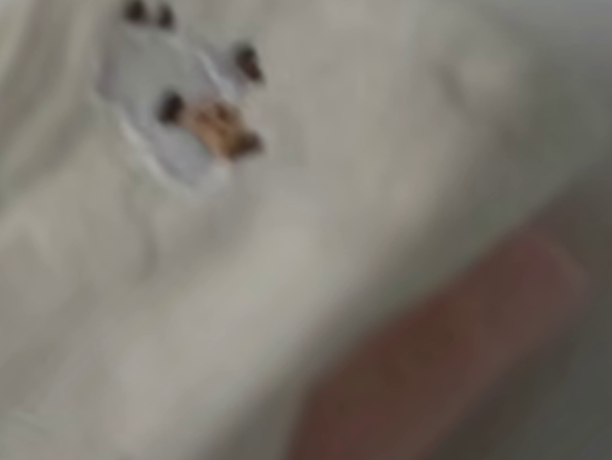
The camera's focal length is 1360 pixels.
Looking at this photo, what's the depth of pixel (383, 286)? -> Depth: 24.8 cm.
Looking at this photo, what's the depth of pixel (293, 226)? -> Depth: 25.7 cm.
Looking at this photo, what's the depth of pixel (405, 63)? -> Depth: 25.2 cm.
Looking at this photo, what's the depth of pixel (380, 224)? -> Depth: 24.9 cm.
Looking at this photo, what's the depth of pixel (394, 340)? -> Depth: 28.0 cm.
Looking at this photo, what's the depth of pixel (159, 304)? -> Depth: 26.4 cm.
